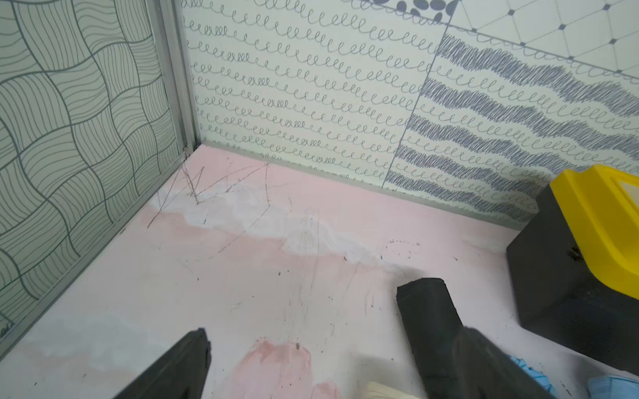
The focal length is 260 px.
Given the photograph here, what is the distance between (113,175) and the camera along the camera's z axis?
1.280 ft

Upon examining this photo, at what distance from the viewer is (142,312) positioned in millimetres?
293

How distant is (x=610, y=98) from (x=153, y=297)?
655 millimetres

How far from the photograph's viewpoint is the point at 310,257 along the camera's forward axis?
372mm

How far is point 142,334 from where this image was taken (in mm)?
279

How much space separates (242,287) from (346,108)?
30.6cm

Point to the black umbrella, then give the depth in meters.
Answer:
[424, 312], 0.296 meters

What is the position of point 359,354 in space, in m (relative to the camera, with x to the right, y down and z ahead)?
(0.046, 0.164, 0.295)

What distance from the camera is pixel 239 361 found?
275 millimetres

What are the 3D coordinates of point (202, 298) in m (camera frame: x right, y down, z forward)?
(-0.135, 0.107, 0.312)

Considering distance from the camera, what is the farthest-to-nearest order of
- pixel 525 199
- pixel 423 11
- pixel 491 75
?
pixel 525 199
pixel 491 75
pixel 423 11

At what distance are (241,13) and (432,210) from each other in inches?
17.17

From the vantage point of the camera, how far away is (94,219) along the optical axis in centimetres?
37.7

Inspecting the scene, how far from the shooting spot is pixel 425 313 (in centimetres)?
29.6

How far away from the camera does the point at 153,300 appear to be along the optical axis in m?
0.302

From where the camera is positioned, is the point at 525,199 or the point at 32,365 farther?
the point at 525,199

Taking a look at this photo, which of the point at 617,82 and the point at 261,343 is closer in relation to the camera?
the point at 261,343

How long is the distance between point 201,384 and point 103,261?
31.1 cm
